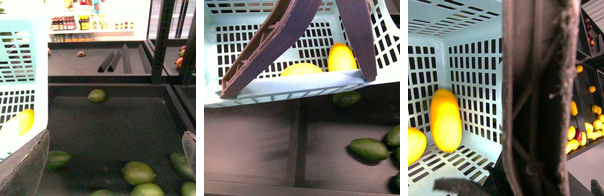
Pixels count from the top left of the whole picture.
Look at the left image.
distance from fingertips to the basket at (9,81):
43 cm.
